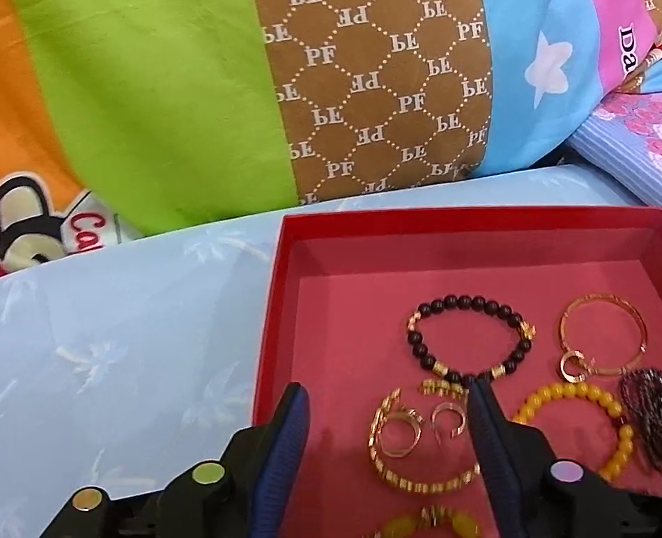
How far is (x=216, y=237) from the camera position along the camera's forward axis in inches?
10.57

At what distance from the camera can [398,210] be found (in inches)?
8.94

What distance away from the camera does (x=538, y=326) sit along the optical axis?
21.9 centimetres

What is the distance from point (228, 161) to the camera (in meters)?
0.262

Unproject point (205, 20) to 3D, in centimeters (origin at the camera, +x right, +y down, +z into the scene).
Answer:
(-7.5, -14.0, 20.8)

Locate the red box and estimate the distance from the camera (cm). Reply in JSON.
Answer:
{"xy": [274, 355], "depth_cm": 18.6}

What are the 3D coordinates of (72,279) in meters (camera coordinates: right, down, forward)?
(-0.180, 0.006, 0.258)

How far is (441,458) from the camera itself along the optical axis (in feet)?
0.583

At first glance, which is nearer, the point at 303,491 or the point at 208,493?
the point at 208,493

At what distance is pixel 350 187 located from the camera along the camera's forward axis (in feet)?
0.949

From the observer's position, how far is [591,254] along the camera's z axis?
0.785 ft

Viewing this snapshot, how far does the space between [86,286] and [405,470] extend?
229 millimetres

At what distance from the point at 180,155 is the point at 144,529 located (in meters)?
0.229

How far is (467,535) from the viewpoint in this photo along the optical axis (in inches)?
5.81

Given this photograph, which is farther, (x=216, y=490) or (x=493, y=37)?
(x=493, y=37)

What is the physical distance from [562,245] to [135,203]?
279 mm

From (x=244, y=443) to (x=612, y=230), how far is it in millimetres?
244

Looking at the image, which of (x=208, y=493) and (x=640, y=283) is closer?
(x=208, y=493)
